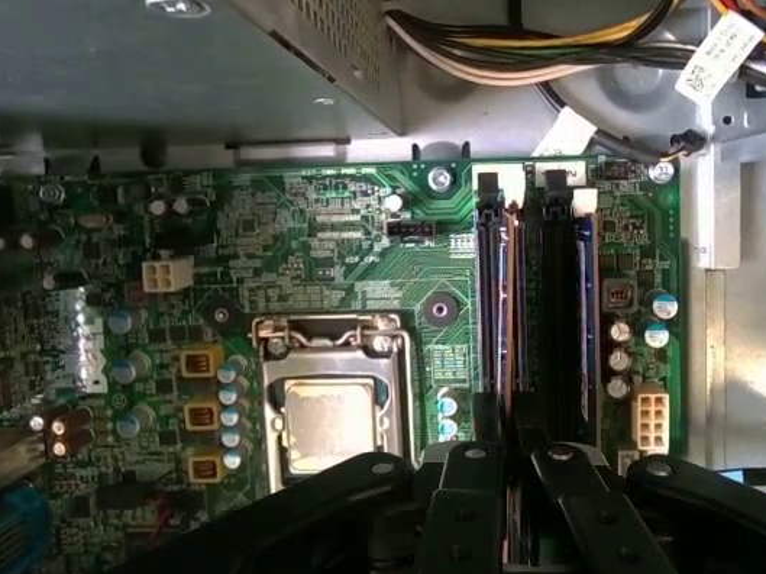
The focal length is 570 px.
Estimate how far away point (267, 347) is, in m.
0.192
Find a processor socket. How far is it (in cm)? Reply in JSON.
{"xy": [336, 370], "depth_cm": 19.0}
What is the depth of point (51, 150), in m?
0.194
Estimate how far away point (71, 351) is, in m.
0.198
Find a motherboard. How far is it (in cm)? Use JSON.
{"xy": [217, 334], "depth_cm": 19.5}
